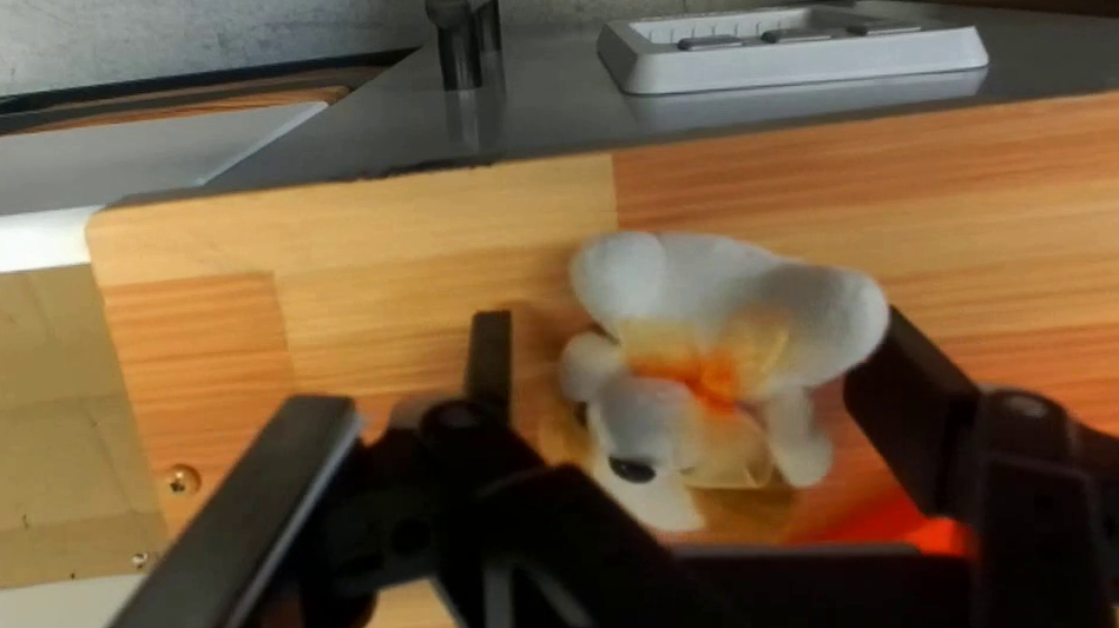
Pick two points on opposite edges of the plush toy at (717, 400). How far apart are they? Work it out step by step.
Real size ≈ 4.3 cm
Edges: (709, 488), (734, 240)
Size in pixels = √((734 - 709)² + (488 - 240)²) = 249 px
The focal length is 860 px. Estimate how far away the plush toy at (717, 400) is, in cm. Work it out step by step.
Distance from the camera = focal length × real size / size in pixels = 860 × 4.3 / 249 = 14.9 cm
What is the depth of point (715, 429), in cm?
14.5
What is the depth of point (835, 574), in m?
0.093
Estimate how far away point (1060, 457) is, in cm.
11.2
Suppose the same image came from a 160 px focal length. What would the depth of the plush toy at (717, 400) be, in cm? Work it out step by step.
Distance from the camera = focal length × real size / size in pixels = 160 × 4.3 / 249 = 2.8 cm
